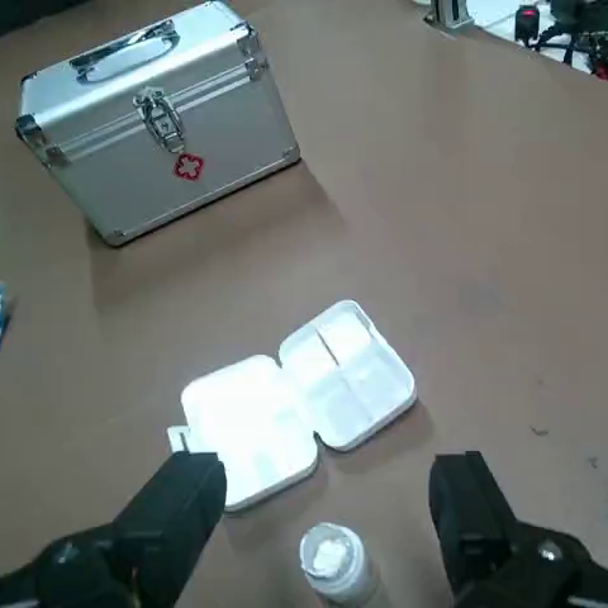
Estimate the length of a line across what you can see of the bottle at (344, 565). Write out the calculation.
True span ≈ 3.2 cm
Opposite edges: (310, 584), (367, 554)
Span in pixels = √((367 − 310)² + (584 − 554)²) = 64 px
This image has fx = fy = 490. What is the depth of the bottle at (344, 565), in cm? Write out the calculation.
Depth = focal length × true span / span in pixels = 490 × 3.2 / 64 = 24.5 cm
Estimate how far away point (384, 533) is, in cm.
29.6
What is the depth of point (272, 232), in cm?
51.8
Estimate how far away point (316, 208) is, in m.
0.527
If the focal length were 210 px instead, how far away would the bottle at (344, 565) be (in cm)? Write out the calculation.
Depth = focal length × true span / span in pixels = 210 × 3.2 / 64 = 10.5 cm
